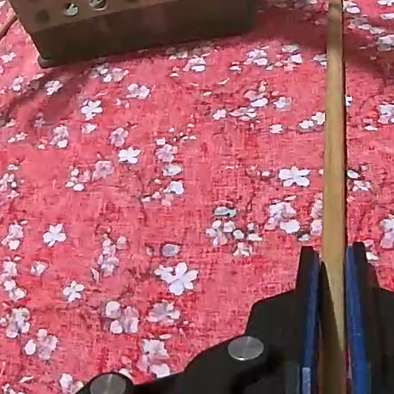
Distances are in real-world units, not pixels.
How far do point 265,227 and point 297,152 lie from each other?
0.105 feet

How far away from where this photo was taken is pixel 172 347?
5.09 inches

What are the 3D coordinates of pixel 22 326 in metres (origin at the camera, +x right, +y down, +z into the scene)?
(-0.066, 0.046, 0.150)

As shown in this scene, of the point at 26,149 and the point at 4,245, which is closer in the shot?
the point at 4,245

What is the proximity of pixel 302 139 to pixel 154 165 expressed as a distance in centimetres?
5.7

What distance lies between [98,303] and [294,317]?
0.078m

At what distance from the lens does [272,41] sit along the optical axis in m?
0.199

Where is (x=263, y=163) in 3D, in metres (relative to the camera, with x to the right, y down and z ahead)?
(0.024, -0.012, 0.158)

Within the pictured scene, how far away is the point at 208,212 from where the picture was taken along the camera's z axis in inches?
6.01

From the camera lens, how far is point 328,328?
0.113 meters

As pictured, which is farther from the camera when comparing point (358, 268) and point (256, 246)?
point (256, 246)

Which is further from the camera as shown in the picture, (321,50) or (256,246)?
(321,50)

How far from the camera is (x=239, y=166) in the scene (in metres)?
0.160

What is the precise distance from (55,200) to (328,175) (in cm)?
10.9

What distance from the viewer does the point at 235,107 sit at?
0.586ft

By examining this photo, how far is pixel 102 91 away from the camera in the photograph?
213mm

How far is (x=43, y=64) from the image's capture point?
0.245 metres
